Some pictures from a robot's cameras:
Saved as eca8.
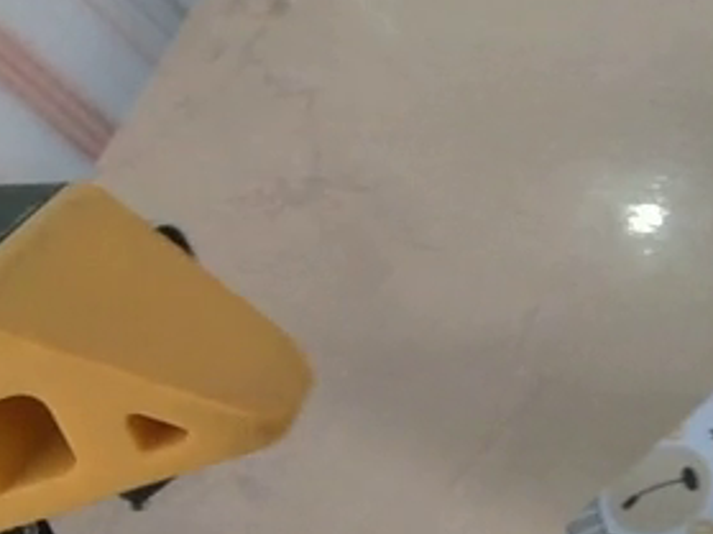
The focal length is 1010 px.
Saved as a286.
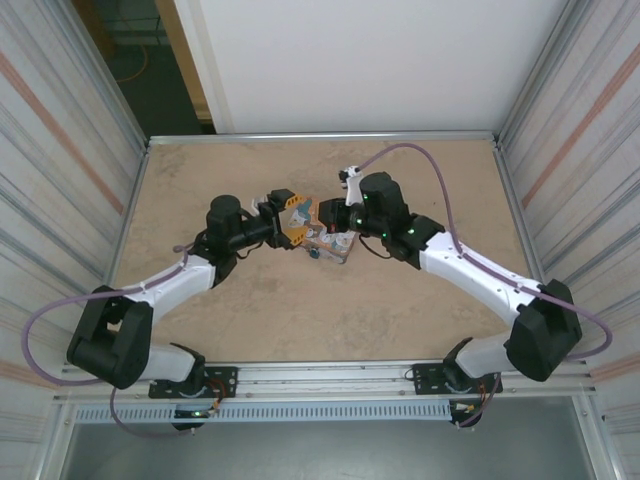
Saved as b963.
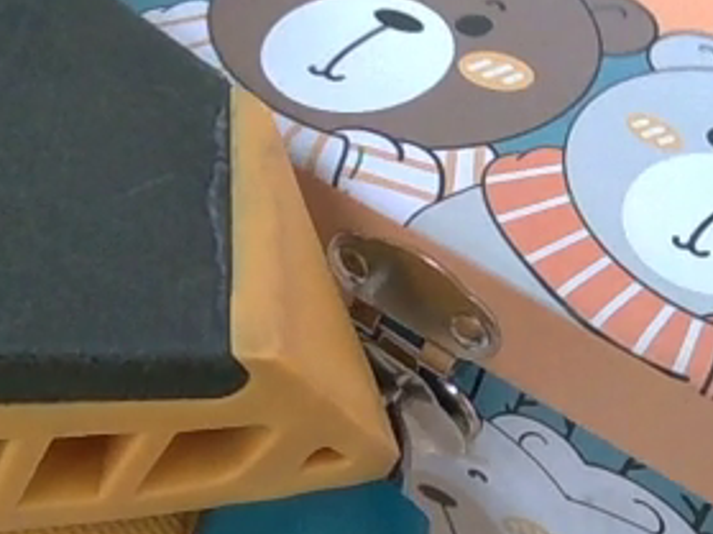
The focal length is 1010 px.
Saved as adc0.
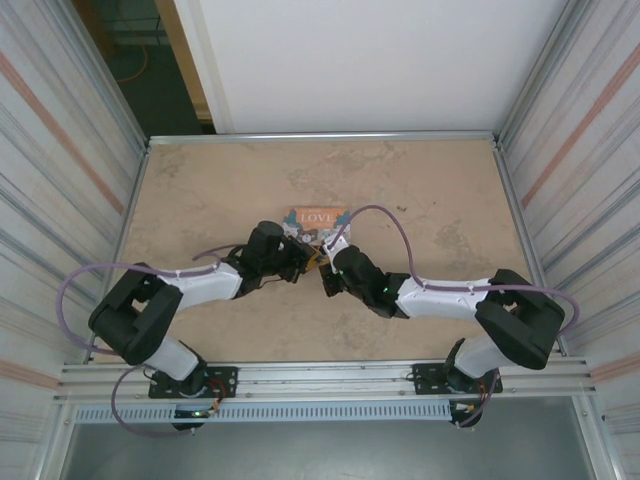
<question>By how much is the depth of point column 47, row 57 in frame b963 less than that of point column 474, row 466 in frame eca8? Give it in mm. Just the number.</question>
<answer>301</answer>
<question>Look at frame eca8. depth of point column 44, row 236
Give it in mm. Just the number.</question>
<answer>107</answer>
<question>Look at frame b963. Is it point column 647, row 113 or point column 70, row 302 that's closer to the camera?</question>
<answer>point column 70, row 302</answer>
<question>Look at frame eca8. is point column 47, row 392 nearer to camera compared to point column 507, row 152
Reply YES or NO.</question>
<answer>YES</answer>
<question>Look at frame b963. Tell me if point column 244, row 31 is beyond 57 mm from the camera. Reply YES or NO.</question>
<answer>YES</answer>
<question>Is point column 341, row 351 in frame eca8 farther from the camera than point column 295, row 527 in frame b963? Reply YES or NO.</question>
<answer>YES</answer>
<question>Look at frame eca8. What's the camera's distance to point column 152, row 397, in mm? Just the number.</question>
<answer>97</answer>
